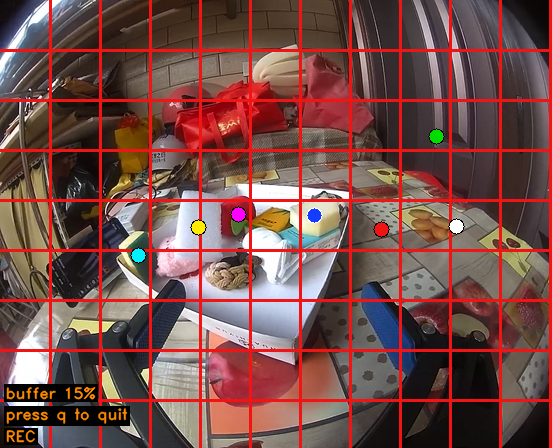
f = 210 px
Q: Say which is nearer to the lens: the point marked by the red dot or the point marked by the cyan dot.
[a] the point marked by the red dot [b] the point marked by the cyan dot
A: [b]
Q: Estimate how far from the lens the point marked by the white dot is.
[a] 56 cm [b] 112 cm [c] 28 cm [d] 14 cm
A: [c]
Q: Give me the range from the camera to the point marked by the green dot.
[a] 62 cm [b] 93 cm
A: [a]
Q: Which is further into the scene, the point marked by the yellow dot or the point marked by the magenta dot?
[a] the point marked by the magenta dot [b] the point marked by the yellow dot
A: [a]
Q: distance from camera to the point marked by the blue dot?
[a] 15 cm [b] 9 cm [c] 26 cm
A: [c]
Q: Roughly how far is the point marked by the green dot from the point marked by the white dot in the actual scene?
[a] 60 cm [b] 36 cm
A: [a]
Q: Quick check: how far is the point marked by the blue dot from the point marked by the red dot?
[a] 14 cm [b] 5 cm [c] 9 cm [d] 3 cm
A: [a]
